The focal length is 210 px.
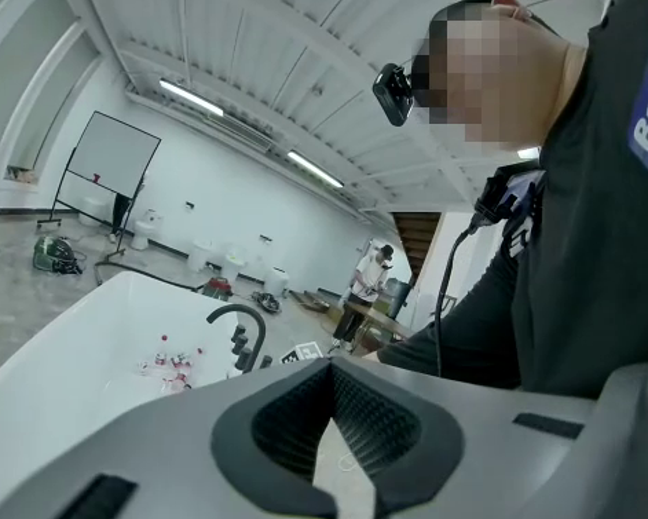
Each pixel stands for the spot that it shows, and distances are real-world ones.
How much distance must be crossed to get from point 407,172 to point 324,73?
6.638ft

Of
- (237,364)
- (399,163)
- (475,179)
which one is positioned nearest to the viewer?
(237,364)

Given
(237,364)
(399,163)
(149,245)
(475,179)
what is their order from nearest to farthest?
(237,364) < (475,179) < (399,163) < (149,245)

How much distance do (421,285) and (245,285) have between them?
11.607ft

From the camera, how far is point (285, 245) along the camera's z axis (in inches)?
202.27

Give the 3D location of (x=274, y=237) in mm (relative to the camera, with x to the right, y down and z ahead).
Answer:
(-1213, -539, 4980)

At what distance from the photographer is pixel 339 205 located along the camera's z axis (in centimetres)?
517.3

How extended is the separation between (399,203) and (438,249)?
4.427ft

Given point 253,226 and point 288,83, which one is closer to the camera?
point 288,83

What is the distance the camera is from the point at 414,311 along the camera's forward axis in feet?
10.877

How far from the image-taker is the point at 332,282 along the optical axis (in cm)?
593.4

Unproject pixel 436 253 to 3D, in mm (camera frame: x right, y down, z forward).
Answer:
(1951, -94, 3307)

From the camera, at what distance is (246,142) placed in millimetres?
3732

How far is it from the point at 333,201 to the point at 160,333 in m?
4.658

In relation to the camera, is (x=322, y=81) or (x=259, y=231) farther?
(x=259, y=231)

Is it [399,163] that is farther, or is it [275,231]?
[275,231]

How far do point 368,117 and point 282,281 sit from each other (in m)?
3.523

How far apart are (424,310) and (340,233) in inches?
124.68

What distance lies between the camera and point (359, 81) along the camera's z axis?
1.597 metres

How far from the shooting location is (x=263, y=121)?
3330 millimetres

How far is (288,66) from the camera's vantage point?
1.890 metres

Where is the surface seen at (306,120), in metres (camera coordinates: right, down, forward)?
(-0.294, -2.201, 2.910)

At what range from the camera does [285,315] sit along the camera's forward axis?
11.636ft
